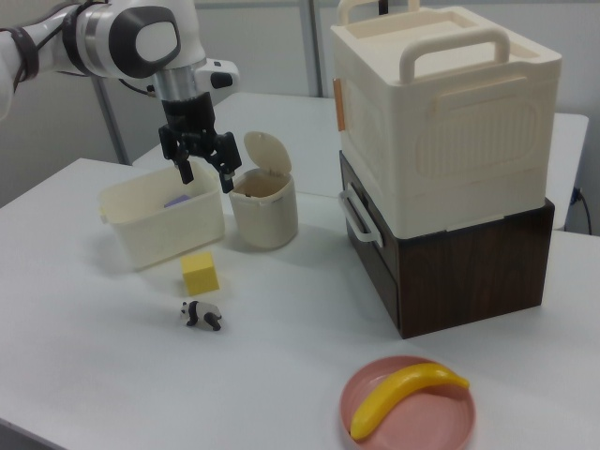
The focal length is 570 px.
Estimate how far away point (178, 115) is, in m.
0.86
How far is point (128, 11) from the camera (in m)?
0.72
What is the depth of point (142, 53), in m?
0.73
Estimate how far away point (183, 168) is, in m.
0.97
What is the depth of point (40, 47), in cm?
74.7
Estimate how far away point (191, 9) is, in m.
0.80
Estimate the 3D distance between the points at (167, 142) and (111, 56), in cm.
24.0
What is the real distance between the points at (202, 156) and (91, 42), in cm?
24.5
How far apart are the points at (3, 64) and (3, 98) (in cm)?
3.7
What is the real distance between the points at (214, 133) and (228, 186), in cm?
8.8
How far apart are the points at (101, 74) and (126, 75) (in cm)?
4.8
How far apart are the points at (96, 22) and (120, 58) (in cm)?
5.6
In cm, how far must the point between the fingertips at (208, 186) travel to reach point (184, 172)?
5.0
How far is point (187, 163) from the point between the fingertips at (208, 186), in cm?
5.5
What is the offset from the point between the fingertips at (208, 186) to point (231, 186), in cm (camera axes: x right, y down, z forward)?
4.3, 0.2, -3.5
